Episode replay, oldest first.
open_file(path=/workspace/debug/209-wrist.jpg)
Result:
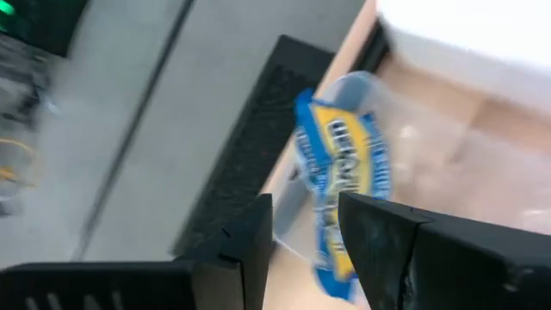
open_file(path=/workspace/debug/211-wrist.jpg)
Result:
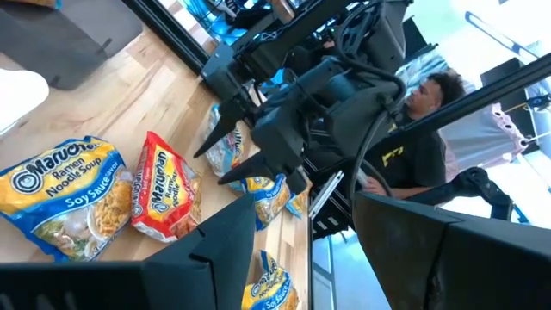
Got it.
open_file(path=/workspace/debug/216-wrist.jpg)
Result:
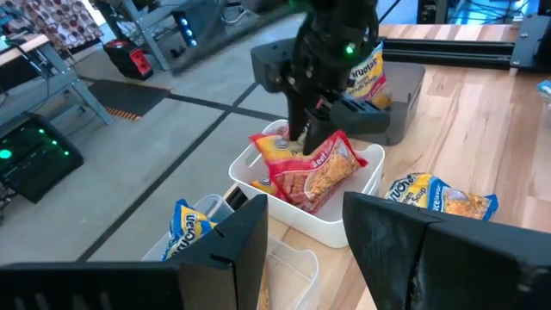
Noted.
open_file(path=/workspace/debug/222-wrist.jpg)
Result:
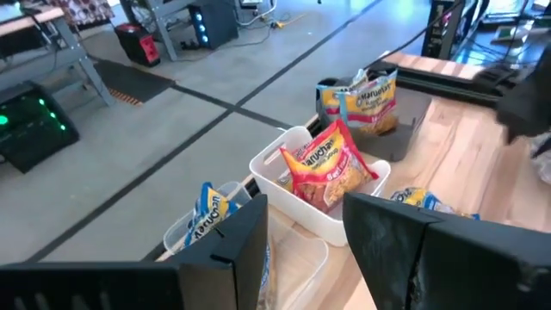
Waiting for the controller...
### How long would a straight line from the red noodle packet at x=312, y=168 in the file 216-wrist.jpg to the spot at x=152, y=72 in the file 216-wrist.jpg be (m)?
3.00 meters

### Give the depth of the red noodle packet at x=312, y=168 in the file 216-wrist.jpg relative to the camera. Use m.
0.37 meters

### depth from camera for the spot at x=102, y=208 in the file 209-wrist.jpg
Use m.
1.61 meters

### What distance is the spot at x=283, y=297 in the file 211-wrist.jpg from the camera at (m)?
0.45 meters

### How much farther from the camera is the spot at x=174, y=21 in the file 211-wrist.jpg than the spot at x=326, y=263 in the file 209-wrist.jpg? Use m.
0.41 meters

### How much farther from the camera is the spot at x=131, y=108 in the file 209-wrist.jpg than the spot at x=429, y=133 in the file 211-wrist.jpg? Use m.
0.92 meters

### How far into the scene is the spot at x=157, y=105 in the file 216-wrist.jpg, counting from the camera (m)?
2.42 meters

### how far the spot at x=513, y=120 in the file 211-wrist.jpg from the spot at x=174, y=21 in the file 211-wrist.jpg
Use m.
2.85 meters

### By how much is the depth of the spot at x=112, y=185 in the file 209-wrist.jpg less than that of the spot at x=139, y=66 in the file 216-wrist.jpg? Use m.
1.04 meters

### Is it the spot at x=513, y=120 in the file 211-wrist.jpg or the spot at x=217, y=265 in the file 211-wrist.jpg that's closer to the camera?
the spot at x=217, y=265 in the file 211-wrist.jpg

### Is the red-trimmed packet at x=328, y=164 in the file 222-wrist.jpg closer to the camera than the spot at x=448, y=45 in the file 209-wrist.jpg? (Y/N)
N

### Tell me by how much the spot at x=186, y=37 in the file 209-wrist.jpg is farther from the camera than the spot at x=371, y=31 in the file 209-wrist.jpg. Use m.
1.25 meters

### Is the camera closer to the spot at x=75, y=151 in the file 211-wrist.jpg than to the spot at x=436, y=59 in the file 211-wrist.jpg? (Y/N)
Y

